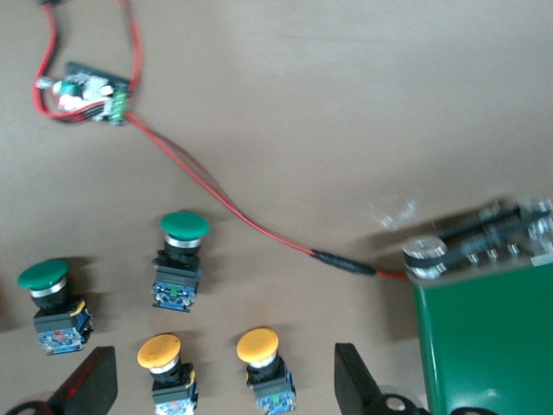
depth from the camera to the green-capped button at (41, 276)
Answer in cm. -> About 30.3 centimeters.
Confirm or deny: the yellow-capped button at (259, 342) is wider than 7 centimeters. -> Nope.
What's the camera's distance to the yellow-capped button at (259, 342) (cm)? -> About 33.2 centimeters.
